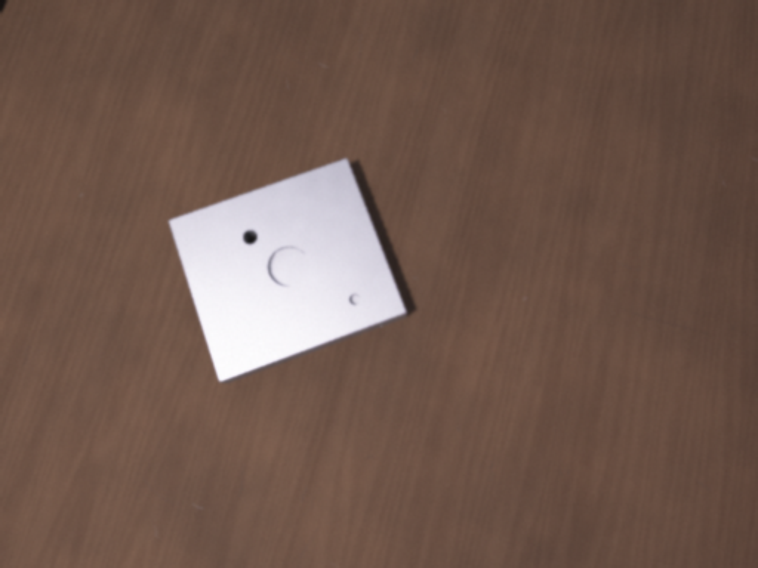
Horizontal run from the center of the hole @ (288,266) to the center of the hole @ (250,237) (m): 0.025
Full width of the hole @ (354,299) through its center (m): 0.006
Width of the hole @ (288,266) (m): 0.021
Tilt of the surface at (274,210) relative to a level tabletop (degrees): 0
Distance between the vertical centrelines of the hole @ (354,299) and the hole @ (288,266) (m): 0.037
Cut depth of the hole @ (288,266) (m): 0.004
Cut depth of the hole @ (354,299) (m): 0.004
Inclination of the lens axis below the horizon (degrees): 79
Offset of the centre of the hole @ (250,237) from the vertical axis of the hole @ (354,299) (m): 0.061
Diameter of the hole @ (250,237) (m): 0.008
